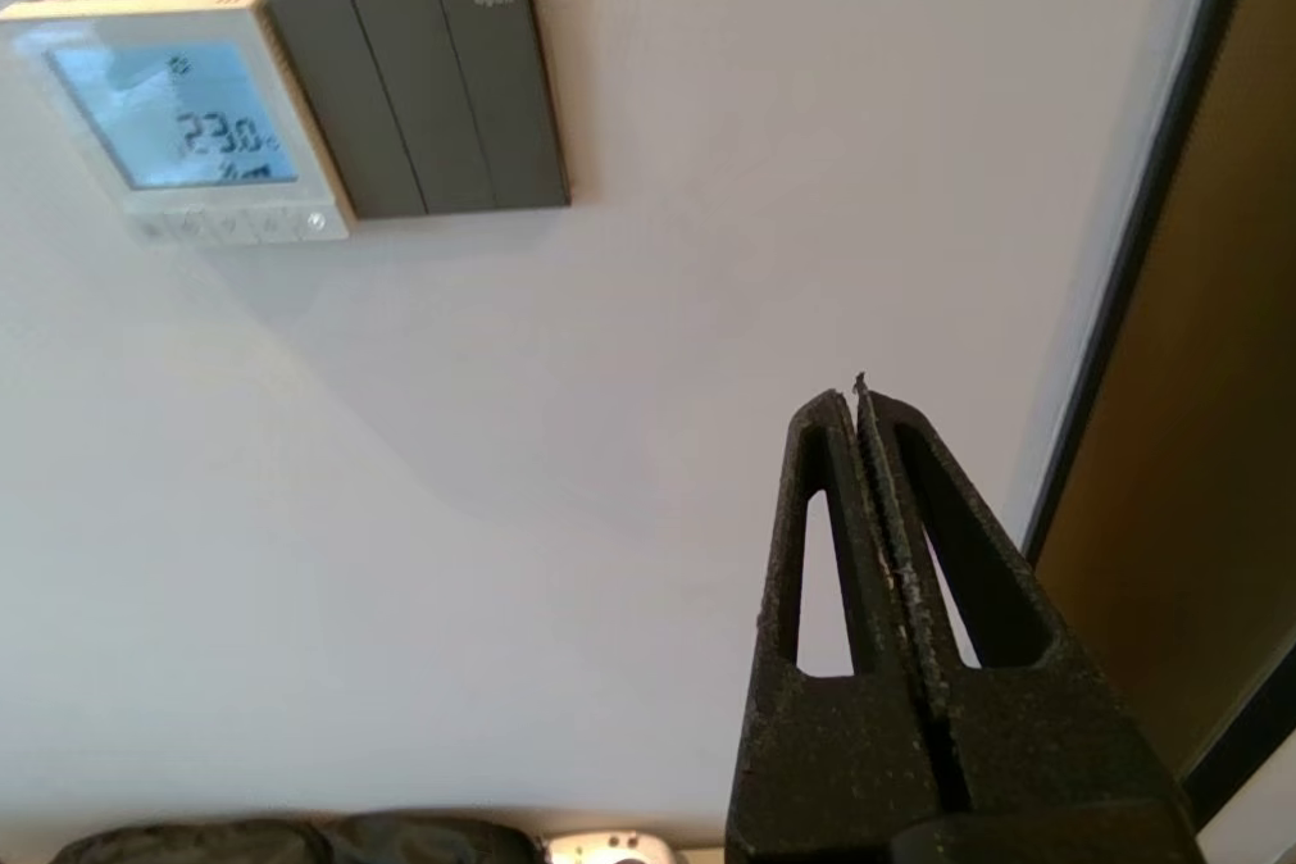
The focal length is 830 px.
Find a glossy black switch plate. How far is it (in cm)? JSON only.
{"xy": [437, 96], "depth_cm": 32.9}
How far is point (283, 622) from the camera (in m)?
0.59
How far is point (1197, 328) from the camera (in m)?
0.45
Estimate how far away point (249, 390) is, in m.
0.44
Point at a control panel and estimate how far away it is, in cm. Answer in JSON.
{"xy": [176, 117], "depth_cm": 32.2}
